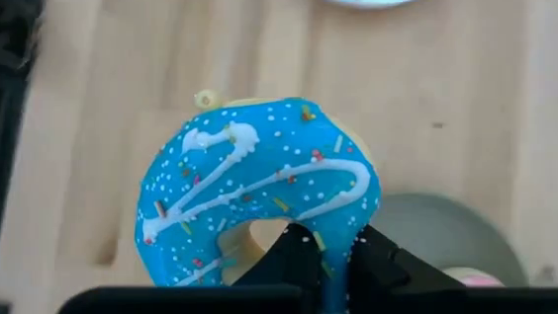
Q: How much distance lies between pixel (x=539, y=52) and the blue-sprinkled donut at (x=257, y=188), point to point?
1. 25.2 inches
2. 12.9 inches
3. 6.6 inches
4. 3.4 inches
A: 2
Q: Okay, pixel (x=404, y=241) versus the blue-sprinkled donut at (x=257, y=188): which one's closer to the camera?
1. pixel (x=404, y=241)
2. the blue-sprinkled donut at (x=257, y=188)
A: 2
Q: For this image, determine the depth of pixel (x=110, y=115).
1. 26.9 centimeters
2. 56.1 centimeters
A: 1
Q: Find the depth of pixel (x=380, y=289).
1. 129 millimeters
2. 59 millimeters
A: 2
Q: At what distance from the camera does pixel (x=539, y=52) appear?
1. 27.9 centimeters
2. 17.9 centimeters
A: 1
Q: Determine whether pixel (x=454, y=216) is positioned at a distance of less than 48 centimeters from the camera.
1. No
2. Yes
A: 2
